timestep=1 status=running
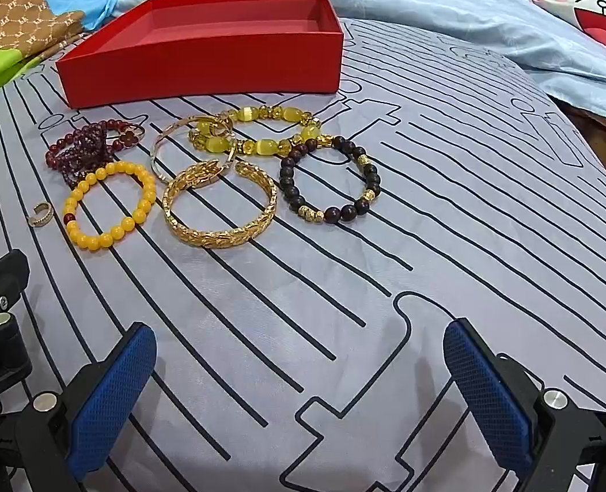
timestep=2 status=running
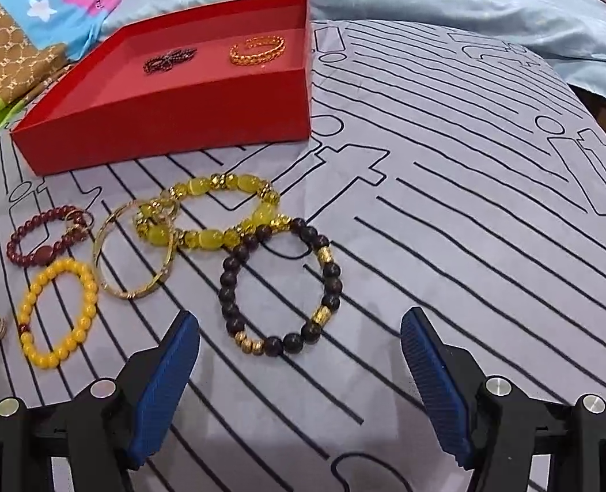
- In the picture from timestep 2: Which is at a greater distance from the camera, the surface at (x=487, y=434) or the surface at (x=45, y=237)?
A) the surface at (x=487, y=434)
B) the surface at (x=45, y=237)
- B
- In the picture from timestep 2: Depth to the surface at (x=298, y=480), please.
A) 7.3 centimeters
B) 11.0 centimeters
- B
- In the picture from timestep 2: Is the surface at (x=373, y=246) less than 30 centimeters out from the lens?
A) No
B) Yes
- B
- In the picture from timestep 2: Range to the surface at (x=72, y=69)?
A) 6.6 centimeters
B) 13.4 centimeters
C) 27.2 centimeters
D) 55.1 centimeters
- C
